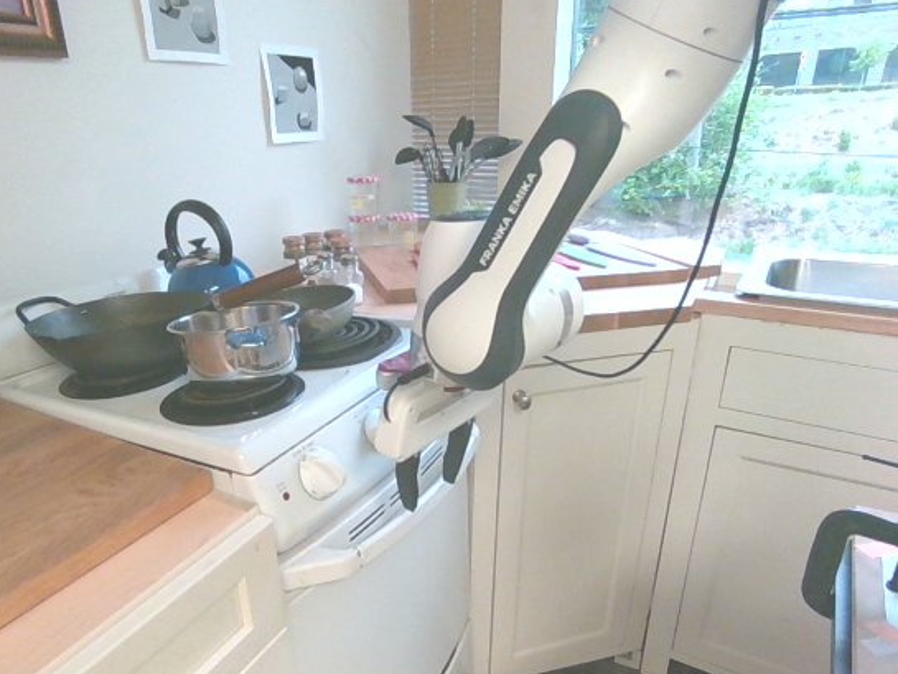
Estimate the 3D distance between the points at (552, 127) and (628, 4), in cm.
9.4
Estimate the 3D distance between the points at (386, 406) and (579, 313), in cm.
21.5
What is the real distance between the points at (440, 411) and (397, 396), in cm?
7.6
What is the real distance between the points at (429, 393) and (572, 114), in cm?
31.9
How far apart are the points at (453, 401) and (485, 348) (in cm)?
20.9
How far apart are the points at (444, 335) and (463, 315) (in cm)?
2.6
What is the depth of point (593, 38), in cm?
49.4
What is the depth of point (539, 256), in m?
0.51
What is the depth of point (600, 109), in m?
0.47
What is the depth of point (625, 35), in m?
0.47
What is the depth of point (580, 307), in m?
0.63
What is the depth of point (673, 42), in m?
0.45
